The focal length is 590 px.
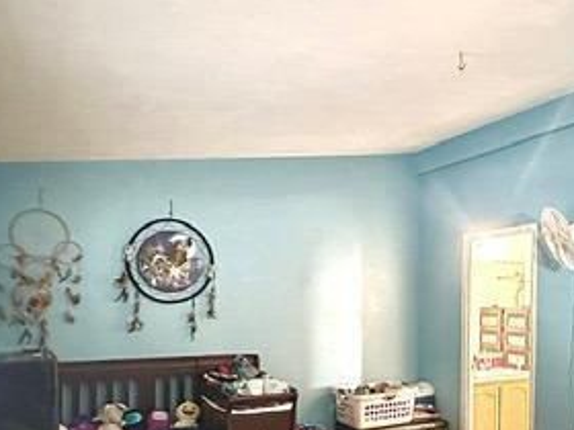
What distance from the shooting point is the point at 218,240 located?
4.38 meters

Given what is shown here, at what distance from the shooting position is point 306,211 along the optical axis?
4.57 metres

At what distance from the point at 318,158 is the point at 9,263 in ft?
7.15

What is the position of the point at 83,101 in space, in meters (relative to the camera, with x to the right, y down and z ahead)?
(-0.88, -0.48, 3.02)

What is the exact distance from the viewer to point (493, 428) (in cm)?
432

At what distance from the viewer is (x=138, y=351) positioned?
13.7 ft

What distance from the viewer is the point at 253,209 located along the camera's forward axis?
4.47 m

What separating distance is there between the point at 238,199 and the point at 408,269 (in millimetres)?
1476

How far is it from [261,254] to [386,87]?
1.83 m

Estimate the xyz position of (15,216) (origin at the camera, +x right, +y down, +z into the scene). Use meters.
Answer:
(-1.64, 0.05, 4.13)

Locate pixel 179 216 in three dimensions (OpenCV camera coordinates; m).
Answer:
(-0.70, 0.04, 4.34)

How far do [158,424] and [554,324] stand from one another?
2.63m

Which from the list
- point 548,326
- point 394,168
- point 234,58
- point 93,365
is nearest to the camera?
point 234,58

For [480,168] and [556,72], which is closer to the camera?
[556,72]

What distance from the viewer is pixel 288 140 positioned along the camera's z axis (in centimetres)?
398

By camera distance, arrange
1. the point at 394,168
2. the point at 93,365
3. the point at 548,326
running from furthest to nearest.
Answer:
the point at 394,168, the point at 93,365, the point at 548,326

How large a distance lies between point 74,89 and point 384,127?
1801mm

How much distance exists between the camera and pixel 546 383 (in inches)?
134

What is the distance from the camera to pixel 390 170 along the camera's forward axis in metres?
4.81

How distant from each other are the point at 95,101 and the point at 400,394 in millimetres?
2732

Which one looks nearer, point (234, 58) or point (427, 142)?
point (234, 58)

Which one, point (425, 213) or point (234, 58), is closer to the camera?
point (234, 58)

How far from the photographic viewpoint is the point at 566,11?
224 centimetres
